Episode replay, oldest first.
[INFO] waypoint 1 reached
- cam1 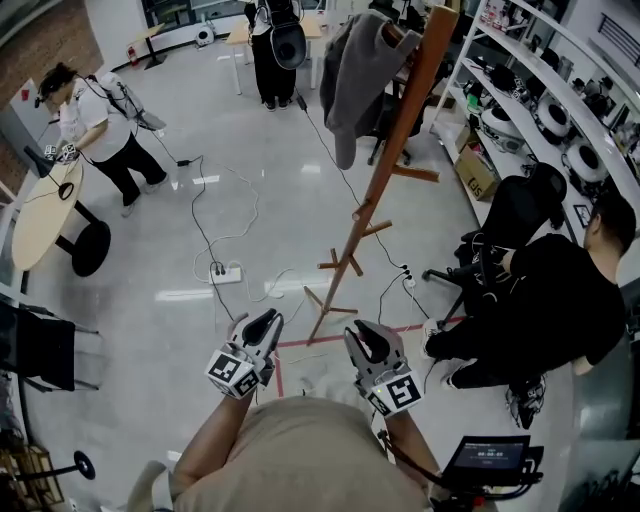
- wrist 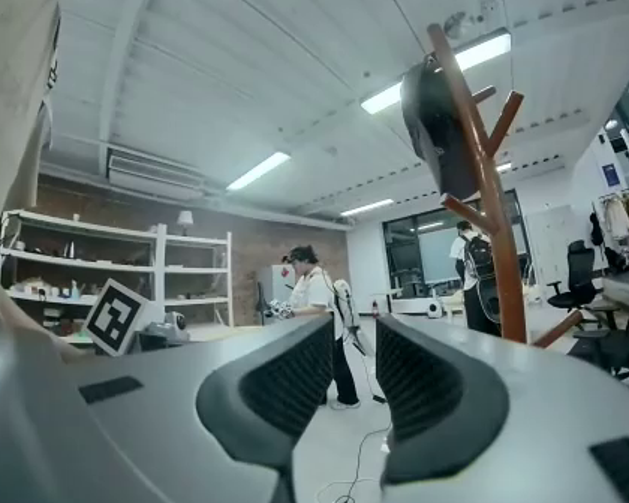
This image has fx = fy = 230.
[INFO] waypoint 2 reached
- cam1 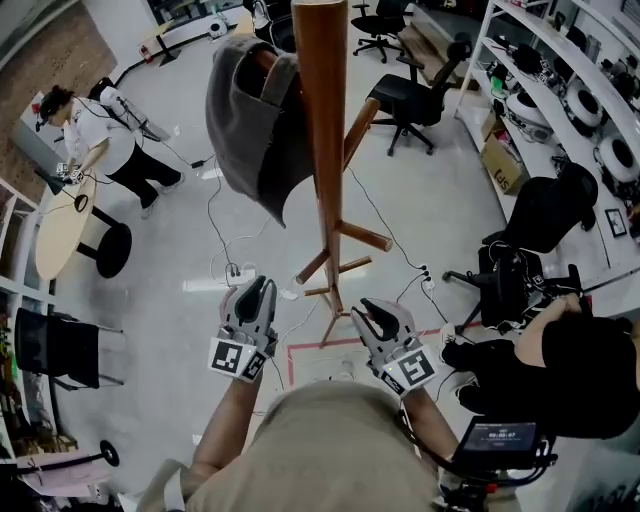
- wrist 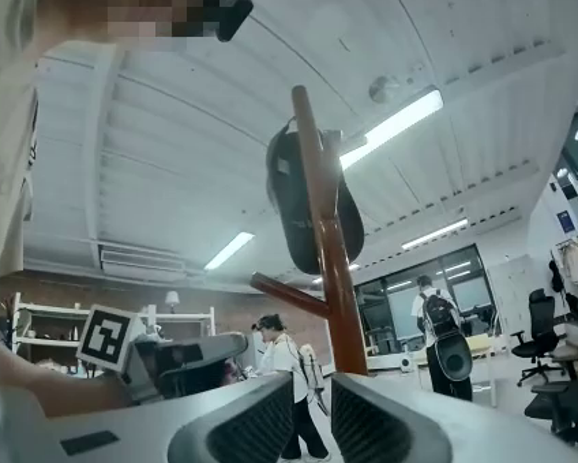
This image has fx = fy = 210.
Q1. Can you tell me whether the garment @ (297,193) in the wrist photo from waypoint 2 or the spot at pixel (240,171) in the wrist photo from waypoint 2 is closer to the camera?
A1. the garment @ (297,193) in the wrist photo from waypoint 2

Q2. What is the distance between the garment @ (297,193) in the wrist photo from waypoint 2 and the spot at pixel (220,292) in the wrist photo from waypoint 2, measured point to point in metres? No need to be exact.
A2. 4.4m

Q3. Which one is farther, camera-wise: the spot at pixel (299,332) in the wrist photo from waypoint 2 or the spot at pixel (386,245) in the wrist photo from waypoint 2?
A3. the spot at pixel (299,332) in the wrist photo from waypoint 2

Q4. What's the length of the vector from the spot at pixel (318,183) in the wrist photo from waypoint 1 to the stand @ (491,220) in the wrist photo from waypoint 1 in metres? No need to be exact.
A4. 3.9m

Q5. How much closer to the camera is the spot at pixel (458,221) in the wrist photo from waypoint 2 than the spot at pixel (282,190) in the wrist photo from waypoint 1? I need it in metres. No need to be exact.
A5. 1.5m

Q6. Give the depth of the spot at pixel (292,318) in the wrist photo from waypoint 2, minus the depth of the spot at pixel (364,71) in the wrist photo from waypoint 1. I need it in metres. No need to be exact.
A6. 3.4m

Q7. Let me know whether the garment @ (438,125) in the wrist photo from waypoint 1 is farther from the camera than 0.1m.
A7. yes

